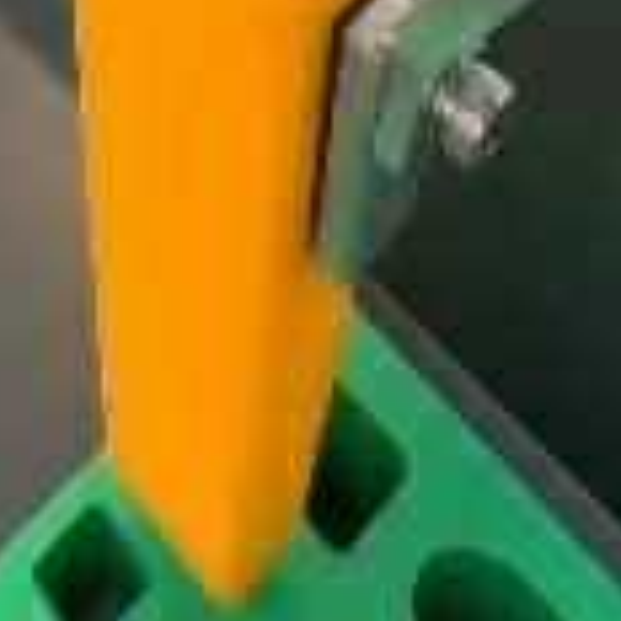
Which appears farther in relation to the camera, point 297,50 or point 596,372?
point 596,372

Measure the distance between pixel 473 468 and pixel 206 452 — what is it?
0.119 m

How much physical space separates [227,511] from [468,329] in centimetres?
17.7

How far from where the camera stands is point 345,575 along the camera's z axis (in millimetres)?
252

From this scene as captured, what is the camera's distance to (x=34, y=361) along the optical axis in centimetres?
32.7

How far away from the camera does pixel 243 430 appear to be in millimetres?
166

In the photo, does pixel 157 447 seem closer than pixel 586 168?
Yes

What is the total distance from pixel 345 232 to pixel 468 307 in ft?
0.722

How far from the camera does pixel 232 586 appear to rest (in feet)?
0.696

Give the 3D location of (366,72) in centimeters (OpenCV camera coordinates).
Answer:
(0.7, -2.3, 10.8)

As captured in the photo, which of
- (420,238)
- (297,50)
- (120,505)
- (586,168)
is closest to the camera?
(297,50)

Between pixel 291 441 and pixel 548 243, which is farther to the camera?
pixel 548 243

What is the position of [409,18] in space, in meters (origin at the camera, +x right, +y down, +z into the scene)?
(0.012, -0.027, 0.106)

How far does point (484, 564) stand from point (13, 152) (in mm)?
246

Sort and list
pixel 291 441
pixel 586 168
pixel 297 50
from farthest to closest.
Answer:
1. pixel 586 168
2. pixel 291 441
3. pixel 297 50

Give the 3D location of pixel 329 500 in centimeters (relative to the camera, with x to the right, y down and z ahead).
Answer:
(0.6, 5.3, 31.8)

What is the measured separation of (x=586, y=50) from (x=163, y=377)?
0.177m

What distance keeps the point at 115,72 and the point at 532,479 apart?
0.782 feet

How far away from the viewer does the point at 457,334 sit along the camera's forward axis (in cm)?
34.5

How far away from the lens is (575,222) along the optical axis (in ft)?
0.995

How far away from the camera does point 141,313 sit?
0.170 meters

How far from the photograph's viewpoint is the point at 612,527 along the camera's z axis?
32.5 cm

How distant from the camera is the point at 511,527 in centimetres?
26.5
